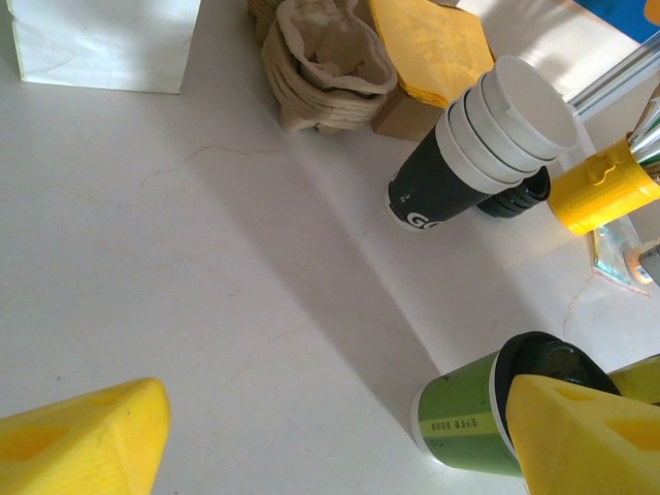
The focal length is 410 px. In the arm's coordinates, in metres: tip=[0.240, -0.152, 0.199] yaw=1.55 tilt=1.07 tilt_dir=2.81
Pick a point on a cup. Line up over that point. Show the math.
Cup: at (438, 183)
Spot straight below the gripper: (179, 452)
Gap right in the picture ≈ 0.159 m
Gap up in the picture ≈ 0.203 m
Picture right, in the arm's axes = (cos(yaw), sin(yaw)) = (cos(1.55), sin(1.55)) = (0.021, 1.000)
Picture up, in the arm's axes = (-sin(yaw), cos(yaw)) = (-1.000, 0.021)
Move = gap right × picture right + gap up × picture up = 0.159 × (0.021, 1.000) + 0.203 × (-1.000, 0.021) = (-0.200, 0.163) m
Target = tip + move = (0.240, -0.152) + (-0.200, 0.163) = (0.040, 0.011) m
Length of the move = √((-0.200)² + 0.163²) = 0.258 m
Lined up before moving (within 0.02 m)? 0.258 ≥ 0.02, so no
